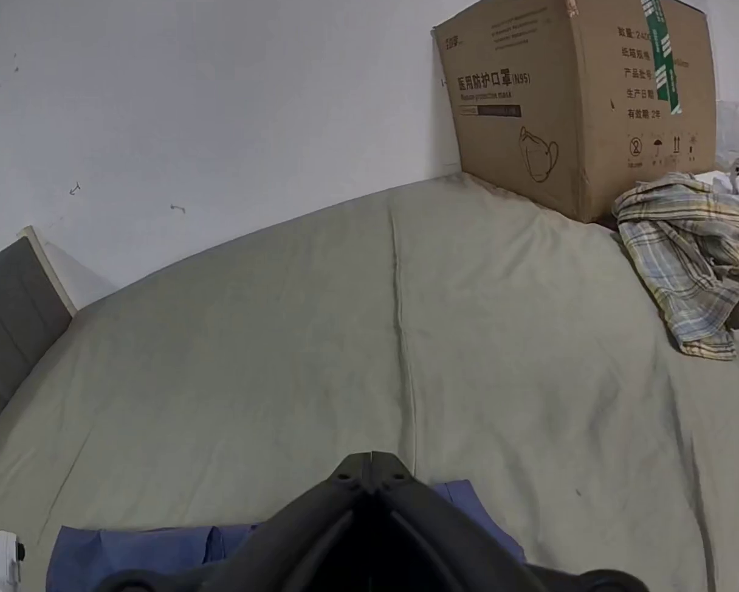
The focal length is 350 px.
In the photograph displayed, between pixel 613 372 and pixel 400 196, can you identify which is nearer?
pixel 613 372

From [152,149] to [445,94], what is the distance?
0.931m

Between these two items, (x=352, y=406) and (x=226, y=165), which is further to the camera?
(x=226, y=165)

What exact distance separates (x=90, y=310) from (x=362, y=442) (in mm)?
1127

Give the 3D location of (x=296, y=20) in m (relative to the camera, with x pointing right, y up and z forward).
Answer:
(-0.211, 0.808, 0.795)

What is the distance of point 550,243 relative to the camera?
20.87 inches

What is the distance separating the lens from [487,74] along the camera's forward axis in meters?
0.723

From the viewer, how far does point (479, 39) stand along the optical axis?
68.1cm

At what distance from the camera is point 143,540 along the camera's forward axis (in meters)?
0.218

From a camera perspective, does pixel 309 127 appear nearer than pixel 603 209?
No

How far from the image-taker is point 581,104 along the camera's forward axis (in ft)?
1.560

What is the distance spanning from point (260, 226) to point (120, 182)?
1.646ft

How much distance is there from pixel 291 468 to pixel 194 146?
3.221 feet

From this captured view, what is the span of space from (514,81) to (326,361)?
2.327ft

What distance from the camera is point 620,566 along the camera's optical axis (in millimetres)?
139

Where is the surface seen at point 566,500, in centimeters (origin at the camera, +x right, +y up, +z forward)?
(14.6, -14.9, 19.9)

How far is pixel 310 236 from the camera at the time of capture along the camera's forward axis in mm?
835

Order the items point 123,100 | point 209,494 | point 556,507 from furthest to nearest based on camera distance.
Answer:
1. point 123,100
2. point 209,494
3. point 556,507

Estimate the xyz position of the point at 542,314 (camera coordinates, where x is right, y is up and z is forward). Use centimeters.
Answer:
(21.0, -2.1, 38.6)

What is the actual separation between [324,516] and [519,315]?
1.236 feet

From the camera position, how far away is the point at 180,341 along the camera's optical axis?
0.552 m

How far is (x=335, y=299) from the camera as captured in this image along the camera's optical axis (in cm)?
53.6

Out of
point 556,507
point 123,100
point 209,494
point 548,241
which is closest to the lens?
point 556,507
